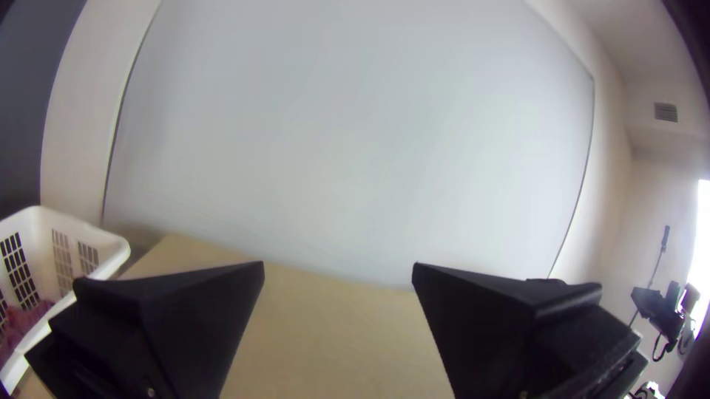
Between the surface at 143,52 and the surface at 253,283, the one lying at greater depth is the surface at 143,52.
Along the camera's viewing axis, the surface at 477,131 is 27 inches out.
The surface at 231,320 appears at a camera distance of 3 inches.
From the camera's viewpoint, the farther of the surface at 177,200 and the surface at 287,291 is the surface at 177,200.
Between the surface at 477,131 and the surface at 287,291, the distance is 27 inches.
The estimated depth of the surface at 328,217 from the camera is 27 inches.
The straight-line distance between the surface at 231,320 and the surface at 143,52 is 34 inches.
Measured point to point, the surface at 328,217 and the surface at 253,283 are 24 inches apart.
